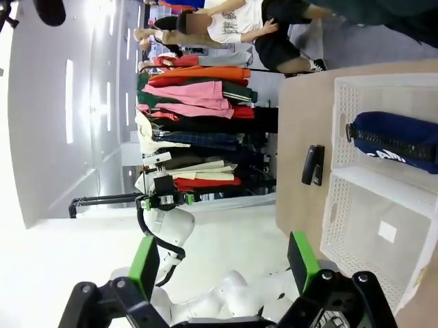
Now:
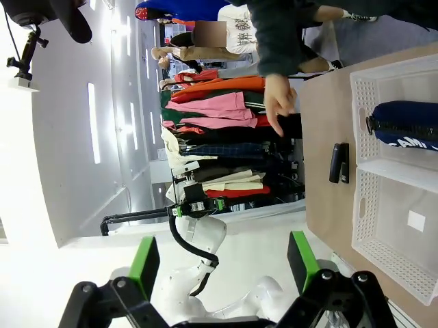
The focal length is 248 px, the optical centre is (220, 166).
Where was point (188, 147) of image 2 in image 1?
[161, 133]
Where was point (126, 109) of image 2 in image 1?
[103, 89]
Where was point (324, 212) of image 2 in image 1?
[293, 211]
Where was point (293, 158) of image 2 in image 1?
[265, 151]
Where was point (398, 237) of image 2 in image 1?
[368, 245]
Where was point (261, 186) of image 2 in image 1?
[231, 178]
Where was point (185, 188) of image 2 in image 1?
[155, 180]
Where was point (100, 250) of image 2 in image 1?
[68, 233]
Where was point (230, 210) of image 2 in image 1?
[199, 199]
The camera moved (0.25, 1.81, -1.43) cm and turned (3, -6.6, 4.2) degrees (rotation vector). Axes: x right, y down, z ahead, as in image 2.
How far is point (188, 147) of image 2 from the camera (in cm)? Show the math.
Match in image 1: (161, 133)
Lens distortion: small
Corrected for the turn = (161, 133) rotated by (-3, 6.6, -4.2) degrees = (189, 150)
Parallax in y = 150 - 147 = 3 px, too small to triangulate
Depth by eye ≈ 187.1 cm
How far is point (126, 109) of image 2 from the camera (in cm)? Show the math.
Match in image 1: (103, 89)
Lens distortion: too large to triangulate
Depth by eye ≈ 465.3 cm
